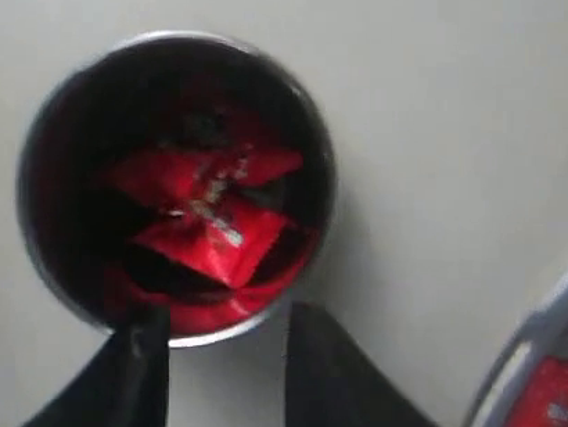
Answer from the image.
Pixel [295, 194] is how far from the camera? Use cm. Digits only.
20.7
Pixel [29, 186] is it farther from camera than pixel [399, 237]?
no
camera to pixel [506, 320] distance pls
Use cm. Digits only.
21.9
